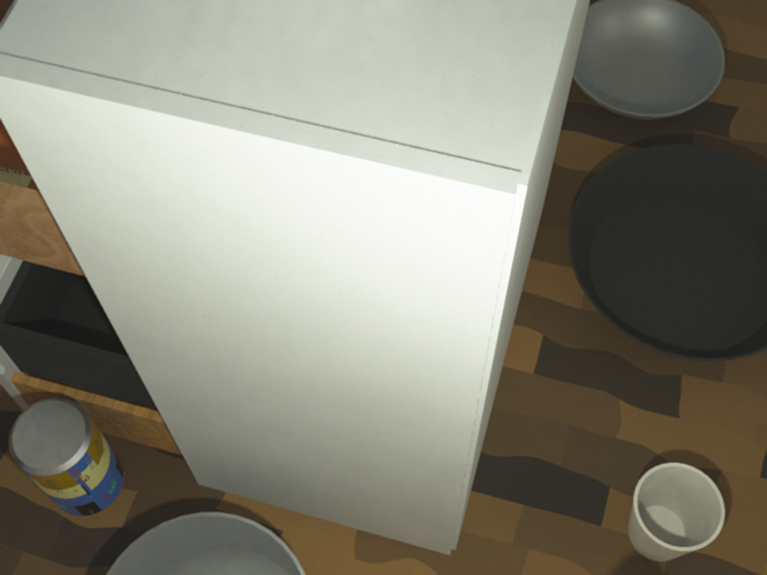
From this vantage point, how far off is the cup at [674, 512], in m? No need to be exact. 0.92 m
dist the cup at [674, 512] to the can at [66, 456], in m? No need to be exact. 0.52 m
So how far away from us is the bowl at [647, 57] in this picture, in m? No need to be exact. 1.17 m
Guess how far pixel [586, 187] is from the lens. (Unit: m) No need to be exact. 1.04 m
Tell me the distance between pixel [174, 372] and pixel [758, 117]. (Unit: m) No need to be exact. 0.73 m
